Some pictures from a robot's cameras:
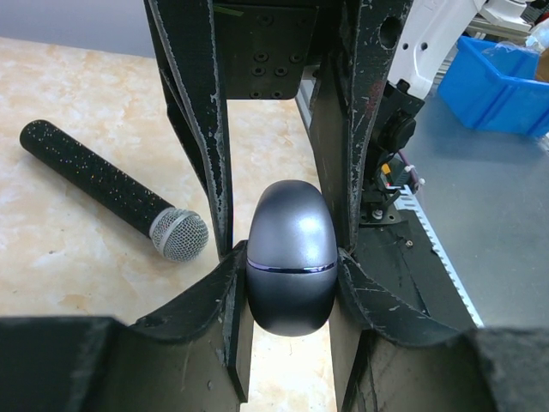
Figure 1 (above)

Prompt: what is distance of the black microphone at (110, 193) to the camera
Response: Around 37.0 cm

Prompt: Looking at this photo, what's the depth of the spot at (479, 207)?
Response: Around 54.1 cm

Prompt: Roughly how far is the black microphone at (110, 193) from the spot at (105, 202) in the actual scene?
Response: Around 1.2 cm

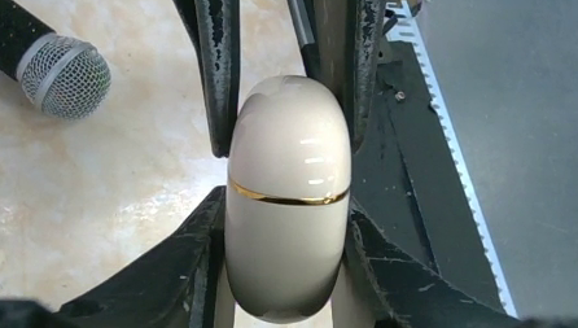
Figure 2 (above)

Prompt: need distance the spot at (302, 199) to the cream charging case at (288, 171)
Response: Around 0.5 cm

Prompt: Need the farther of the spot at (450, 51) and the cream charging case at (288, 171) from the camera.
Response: The spot at (450, 51)

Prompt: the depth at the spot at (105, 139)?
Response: Around 36.5 cm

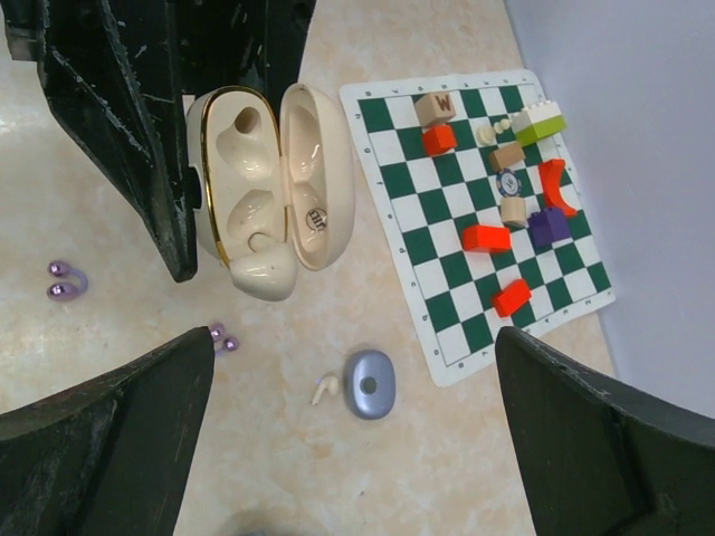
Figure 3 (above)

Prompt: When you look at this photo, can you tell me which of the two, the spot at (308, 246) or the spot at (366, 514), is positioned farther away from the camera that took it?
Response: The spot at (366, 514)

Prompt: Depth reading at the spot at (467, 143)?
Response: Around 57.9 cm

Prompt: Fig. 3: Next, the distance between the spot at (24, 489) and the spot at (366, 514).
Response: Around 42.4 cm

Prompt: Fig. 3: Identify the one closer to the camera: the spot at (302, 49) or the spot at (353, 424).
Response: The spot at (302, 49)

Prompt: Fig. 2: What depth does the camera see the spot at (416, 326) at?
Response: Around 6.7 cm

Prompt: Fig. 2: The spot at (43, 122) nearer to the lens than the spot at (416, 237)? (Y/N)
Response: Y

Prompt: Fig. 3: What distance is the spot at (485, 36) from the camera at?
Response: Around 63.3 cm

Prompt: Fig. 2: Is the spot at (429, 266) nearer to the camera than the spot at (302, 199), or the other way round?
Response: The spot at (302, 199)

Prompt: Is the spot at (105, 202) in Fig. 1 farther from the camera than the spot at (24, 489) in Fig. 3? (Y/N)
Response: Y

